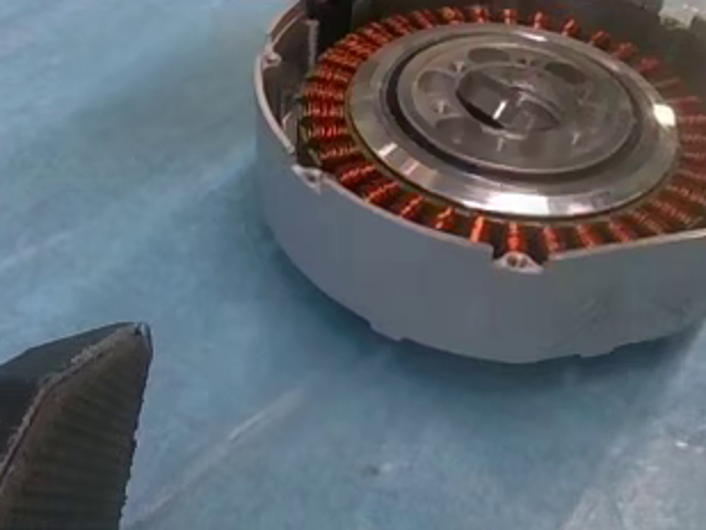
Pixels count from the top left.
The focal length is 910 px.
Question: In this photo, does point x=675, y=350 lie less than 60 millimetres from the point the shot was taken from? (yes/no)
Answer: no

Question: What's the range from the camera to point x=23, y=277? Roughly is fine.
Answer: 165 millimetres

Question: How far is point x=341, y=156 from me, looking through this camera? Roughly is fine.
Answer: 153 millimetres

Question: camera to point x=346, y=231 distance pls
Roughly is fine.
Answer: 139 millimetres

